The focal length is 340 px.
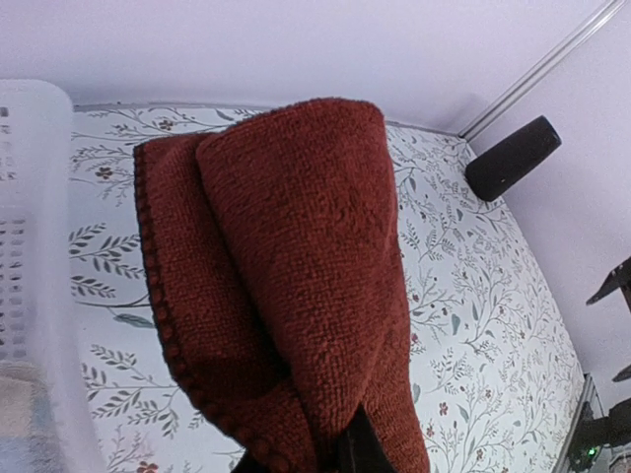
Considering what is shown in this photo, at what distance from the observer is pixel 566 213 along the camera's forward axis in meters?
0.647

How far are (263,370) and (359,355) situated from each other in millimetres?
22

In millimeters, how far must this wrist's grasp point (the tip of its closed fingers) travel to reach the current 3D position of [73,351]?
111

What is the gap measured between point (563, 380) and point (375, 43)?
728 mm

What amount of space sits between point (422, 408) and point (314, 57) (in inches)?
17.30

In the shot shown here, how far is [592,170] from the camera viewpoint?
58.5 centimetres

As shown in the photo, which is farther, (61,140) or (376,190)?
(61,140)

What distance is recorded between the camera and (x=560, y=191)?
65.3 centimetres

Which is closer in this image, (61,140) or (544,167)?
(61,140)

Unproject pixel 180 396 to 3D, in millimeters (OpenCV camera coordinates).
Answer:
(-97, 121, 213)

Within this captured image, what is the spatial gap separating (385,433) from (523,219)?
2.723 feet

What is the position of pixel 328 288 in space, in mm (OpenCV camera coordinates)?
(3, 12, 70)

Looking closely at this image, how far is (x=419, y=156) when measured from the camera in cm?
58.6

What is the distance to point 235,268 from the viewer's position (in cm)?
8.0

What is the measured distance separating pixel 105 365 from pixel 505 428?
0.489m

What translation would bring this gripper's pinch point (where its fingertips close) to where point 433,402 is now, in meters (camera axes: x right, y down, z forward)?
(0.135, 0.140, 0.234)

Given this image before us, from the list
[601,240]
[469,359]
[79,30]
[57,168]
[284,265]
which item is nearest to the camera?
[284,265]

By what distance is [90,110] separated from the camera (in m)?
0.285

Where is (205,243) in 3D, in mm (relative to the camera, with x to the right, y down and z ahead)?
(-26, 3, 79)

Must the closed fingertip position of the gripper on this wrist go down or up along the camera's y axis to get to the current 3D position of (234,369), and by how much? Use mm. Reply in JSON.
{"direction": "up", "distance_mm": 21}

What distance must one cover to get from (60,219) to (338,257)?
14.7 cm

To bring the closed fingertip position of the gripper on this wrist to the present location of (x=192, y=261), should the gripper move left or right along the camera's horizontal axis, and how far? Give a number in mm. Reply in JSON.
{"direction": "left", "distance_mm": 29}

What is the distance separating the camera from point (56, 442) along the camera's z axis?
14.8 centimetres

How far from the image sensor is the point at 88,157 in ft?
0.852

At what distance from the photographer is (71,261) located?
0.214 meters

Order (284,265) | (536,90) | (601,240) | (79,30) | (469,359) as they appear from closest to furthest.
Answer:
1. (284,265)
2. (79,30)
3. (469,359)
4. (601,240)
5. (536,90)

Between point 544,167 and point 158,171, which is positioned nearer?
point 158,171
